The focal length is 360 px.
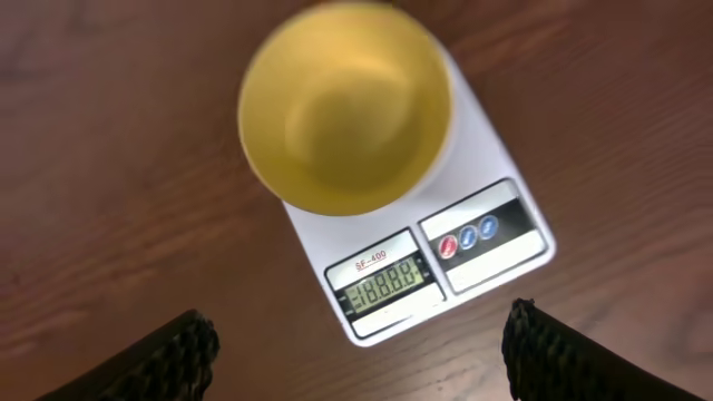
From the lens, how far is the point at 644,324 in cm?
23.4

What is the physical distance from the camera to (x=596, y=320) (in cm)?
24.0

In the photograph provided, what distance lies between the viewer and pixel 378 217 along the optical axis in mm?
250

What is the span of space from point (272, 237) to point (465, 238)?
14.6 centimetres

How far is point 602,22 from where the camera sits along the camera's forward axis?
0.259 meters

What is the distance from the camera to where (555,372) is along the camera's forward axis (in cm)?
7.1

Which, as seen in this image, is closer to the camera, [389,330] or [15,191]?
[389,330]

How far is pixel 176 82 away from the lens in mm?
317

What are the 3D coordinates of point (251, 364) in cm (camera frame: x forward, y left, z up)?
(27.8, 8.4, -12.7)

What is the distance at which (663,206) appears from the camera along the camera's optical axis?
0.786ft

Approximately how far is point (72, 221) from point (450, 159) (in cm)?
33.0

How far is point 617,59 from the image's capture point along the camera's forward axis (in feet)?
0.833

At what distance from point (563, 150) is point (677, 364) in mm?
154

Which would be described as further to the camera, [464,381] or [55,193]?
[55,193]

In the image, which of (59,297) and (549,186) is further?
(59,297)

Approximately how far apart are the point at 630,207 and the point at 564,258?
5.6 centimetres

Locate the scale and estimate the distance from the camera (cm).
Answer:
[462,167], 24.4 cm

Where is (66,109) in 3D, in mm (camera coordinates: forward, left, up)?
(335, 274, 85)
